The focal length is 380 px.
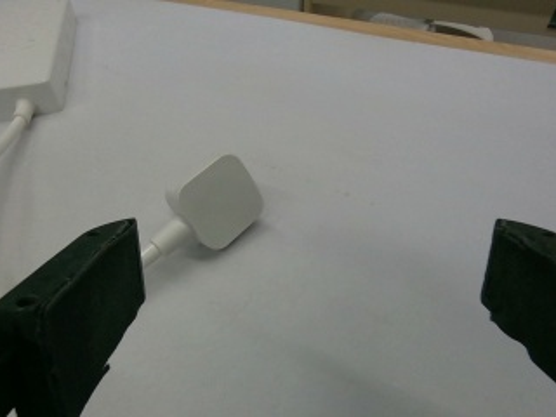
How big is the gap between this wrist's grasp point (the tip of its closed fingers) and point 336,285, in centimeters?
6.1

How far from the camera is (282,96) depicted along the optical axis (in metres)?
0.286

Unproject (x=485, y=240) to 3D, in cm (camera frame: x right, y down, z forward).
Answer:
(10.0, 1.6, 18.2)

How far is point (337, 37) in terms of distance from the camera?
36.9cm

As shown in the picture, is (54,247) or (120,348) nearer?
(120,348)

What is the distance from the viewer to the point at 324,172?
0.220m

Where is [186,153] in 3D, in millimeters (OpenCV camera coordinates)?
(-57, -34, 236)

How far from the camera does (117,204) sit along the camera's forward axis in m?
0.203

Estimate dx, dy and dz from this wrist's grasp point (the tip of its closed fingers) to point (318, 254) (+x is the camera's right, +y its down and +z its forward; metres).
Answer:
(0.010, 0.015, 0.064)

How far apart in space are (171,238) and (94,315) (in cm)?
9.3

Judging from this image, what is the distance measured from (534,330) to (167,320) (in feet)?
0.412

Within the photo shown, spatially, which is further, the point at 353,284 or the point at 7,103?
the point at 7,103

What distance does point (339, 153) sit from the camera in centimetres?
23.3

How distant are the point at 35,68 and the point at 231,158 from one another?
0.203 m

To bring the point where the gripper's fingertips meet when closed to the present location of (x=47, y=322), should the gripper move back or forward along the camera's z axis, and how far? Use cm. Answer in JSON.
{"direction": "back", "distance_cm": 5.5}

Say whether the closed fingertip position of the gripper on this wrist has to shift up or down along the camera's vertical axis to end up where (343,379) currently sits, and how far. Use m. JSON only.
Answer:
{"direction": "down", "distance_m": 0.055}

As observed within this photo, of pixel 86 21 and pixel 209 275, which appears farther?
pixel 86 21

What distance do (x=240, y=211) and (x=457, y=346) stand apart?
10.6 centimetres

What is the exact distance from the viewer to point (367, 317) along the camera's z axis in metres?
0.153

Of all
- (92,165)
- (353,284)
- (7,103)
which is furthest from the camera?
(7,103)

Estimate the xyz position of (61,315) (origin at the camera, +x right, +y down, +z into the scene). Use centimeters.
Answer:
(-3.5, 1.7, 6.1)

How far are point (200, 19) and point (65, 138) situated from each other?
9.17 inches

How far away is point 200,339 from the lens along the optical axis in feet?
0.484

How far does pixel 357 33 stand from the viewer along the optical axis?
14.83 inches

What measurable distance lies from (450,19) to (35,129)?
4.436ft

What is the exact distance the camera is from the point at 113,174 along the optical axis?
0.728ft

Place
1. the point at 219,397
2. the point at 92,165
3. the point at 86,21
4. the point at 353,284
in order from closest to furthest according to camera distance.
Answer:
the point at 219,397 → the point at 353,284 → the point at 92,165 → the point at 86,21
